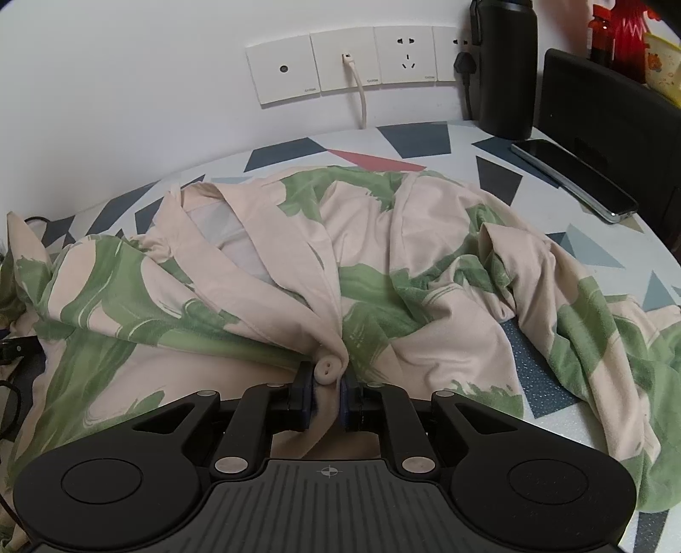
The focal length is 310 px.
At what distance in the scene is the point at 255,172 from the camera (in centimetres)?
36.9

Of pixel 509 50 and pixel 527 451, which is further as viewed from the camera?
pixel 509 50

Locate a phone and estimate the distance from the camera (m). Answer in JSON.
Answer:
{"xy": [575, 181], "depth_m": 0.254}

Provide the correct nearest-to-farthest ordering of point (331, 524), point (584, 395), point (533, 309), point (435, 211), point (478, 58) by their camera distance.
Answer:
point (331, 524) < point (584, 395) < point (533, 309) < point (435, 211) < point (478, 58)

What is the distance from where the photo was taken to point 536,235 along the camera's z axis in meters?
0.168

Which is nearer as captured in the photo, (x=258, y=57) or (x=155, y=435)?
(x=155, y=435)

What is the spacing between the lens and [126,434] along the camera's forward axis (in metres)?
0.060

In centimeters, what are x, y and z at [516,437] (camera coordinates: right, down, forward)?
(4.5, 3.3, 6.0)

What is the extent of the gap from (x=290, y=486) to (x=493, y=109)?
474mm

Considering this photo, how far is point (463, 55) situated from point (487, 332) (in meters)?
0.427

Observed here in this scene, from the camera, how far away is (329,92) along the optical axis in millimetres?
383

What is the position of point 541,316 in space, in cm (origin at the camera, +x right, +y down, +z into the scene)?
(12.6, 1.2, 15.7)

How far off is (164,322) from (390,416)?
14.4 cm

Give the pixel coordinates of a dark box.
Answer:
(609, 111)

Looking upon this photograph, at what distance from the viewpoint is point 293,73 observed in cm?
35.9

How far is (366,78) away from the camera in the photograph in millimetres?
370

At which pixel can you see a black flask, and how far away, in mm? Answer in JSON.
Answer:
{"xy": [505, 68], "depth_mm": 286}

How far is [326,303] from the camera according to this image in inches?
6.33

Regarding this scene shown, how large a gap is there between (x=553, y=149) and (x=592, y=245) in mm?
183

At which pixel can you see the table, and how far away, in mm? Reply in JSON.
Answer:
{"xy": [396, 143], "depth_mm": 369}

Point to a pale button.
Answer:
(327, 369)

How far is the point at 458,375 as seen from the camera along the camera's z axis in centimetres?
13.8

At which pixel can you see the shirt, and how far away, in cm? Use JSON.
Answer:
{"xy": [383, 264], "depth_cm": 18.9}
